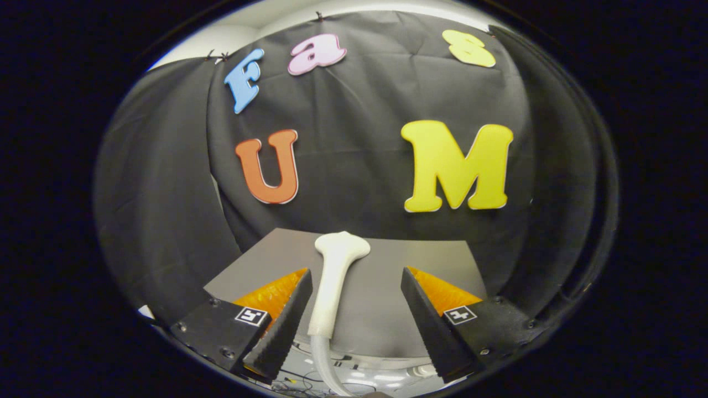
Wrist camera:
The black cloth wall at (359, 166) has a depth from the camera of 20.1 inches.
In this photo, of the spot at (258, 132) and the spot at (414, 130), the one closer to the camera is the spot at (414, 130).
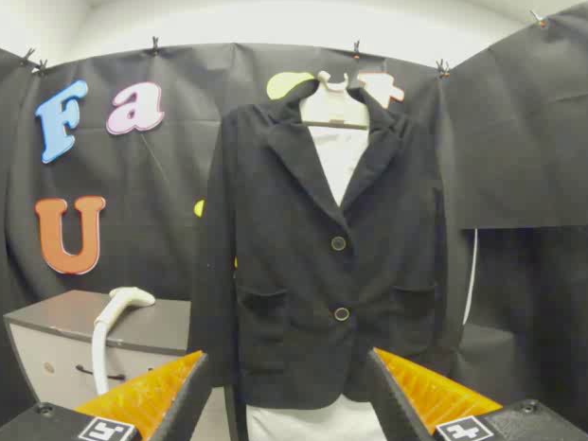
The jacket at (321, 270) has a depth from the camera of 18.9 inches.
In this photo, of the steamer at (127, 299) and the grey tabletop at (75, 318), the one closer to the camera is the grey tabletop.
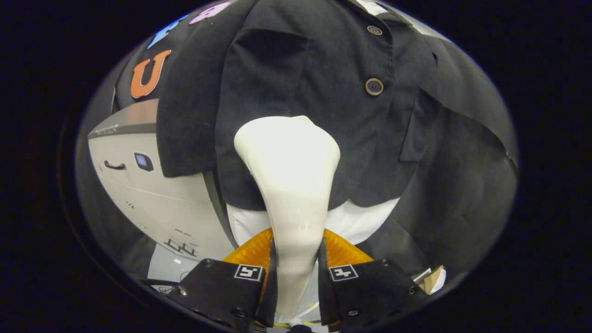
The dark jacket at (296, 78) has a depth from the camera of 4.8 inches.
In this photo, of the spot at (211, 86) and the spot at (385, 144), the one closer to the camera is the spot at (211, 86).
